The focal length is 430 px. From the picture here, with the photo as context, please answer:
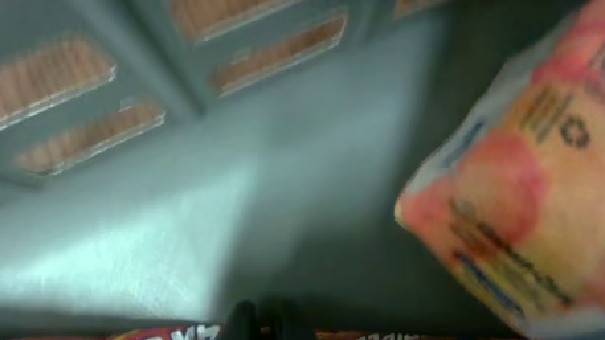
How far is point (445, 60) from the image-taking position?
0.100m

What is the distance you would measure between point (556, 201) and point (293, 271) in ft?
0.165

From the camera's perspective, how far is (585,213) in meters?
0.069

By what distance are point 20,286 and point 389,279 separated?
7.9 cm

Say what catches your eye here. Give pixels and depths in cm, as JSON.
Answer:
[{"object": "pink-orange packet", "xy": [551, 187], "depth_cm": 6.9}]

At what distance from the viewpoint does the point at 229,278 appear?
0.297ft

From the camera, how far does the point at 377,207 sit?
96 mm

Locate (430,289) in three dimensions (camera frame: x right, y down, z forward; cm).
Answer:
(2.8, 2.6, 9.7)

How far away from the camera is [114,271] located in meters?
0.089

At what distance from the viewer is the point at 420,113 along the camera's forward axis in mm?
98

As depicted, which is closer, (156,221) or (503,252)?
(503,252)

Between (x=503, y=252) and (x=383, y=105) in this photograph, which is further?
(x=383, y=105)

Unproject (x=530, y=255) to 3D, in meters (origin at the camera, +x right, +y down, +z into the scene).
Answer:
(0.035, 0.013, 0.070)

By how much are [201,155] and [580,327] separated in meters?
0.075

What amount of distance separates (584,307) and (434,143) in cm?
4.1

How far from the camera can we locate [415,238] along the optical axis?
98 mm

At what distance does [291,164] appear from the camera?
0.094m

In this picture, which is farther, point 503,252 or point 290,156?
point 290,156
